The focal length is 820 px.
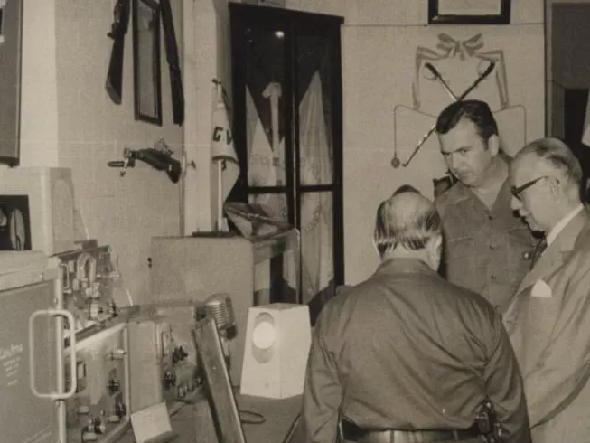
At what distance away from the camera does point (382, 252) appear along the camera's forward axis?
2.04m

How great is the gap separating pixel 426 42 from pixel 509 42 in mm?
499

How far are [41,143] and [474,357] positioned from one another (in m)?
1.35

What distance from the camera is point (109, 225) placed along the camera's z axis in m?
2.81

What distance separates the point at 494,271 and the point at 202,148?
178cm

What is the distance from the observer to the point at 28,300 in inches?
56.4

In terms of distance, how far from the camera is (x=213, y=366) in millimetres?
1907

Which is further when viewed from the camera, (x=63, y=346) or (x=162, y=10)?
(x=162, y=10)

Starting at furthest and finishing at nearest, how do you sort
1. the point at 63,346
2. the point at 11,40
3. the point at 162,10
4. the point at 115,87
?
the point at 162,10
the point at 115,87
the point at 11,40
the point at 63,346

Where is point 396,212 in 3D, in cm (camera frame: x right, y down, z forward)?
(25, -2, 200)

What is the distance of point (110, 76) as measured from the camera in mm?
2781

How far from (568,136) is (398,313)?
11.4 feet

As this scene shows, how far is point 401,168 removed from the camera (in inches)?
195

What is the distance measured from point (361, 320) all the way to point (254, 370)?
112 centimetres

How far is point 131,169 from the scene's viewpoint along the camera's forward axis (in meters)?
3.10

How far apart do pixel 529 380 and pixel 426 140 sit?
9.26 feet

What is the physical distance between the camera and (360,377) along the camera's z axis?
6.35ft

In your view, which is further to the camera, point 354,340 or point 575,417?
point 575,417

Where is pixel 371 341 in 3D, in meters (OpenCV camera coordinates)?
(0.18, 0.28, 1.92)

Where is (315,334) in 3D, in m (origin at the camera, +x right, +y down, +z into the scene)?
(0.05, 0.28, 2.01)

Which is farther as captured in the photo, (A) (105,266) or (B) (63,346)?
(A) (105,266)

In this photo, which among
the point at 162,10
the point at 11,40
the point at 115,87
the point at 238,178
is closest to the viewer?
the point at 11,40

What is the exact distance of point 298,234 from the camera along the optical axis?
435 centimetres
